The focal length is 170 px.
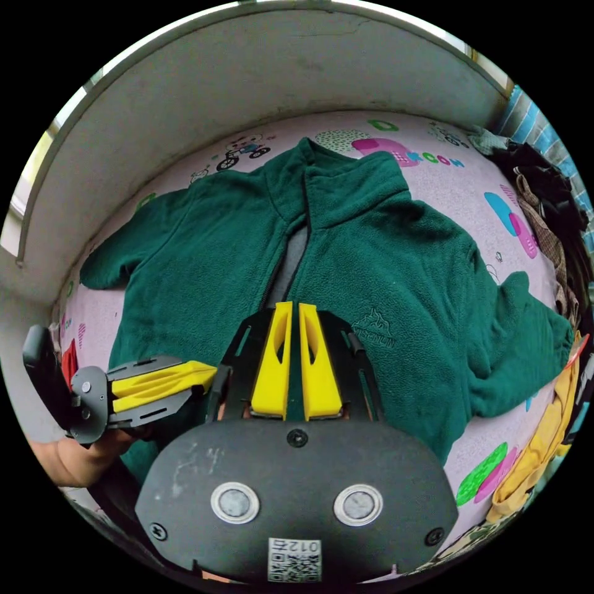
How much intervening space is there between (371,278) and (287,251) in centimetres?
10.5

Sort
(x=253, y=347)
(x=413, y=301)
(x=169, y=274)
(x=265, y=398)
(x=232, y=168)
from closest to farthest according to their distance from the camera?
(x=265, y=398)
(x=253, y=347)
(x=413, y=301)
(x=169, y=274)
(x=232, y=168)

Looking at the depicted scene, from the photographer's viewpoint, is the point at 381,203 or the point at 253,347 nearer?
the point at 253,347

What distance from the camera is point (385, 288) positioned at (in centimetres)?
17.6

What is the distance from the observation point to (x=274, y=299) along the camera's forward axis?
0.647 ft

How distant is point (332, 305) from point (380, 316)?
5.3cm

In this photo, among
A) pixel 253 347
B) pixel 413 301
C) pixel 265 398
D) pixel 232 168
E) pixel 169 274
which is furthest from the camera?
pixel 232 168

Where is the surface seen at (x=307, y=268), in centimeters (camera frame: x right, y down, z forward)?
(1.4, -4.0, 19.7)

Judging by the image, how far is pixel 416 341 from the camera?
6.14 inches

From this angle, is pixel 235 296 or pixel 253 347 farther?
pixel 235 296

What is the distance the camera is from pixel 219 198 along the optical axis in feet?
0.792

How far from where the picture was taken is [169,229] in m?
0.242

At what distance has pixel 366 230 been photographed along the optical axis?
7.63 inches

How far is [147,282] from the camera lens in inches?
8.34

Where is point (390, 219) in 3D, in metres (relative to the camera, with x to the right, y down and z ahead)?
(0.118, -0.104, 0.184)

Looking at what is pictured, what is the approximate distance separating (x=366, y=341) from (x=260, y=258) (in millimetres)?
151

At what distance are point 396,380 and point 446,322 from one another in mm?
87

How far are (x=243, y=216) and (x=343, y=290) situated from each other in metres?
0.172

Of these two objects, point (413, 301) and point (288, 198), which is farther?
point (288, 198)

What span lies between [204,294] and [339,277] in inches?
6.53

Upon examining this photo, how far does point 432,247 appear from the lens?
0.174 m

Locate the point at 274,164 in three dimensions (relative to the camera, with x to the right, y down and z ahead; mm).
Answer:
(-33, -219, 224)

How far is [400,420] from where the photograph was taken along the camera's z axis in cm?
13.9
